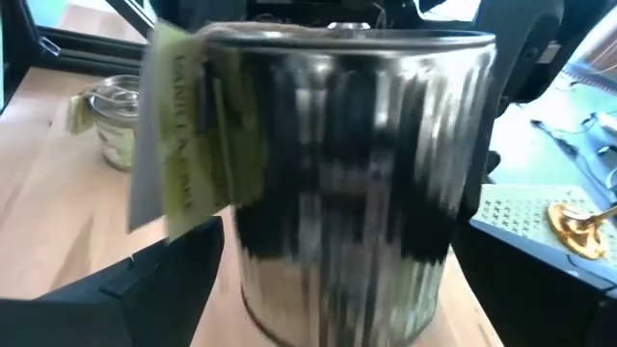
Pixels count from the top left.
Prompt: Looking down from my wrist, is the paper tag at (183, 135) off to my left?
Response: yes

